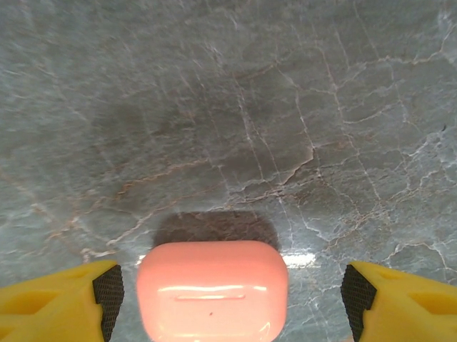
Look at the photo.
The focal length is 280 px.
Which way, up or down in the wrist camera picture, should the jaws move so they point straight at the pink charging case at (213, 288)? Down
